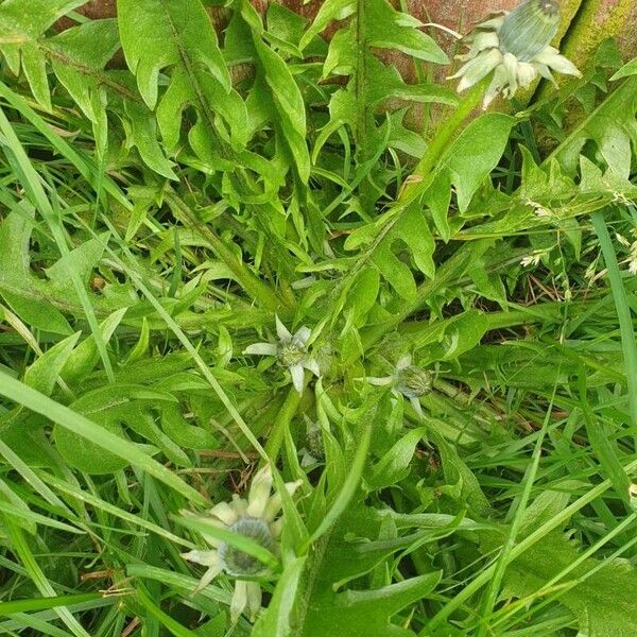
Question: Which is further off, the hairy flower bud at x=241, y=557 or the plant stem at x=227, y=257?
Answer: The plant stem

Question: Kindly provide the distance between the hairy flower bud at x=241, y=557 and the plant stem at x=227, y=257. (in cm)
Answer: 12cm

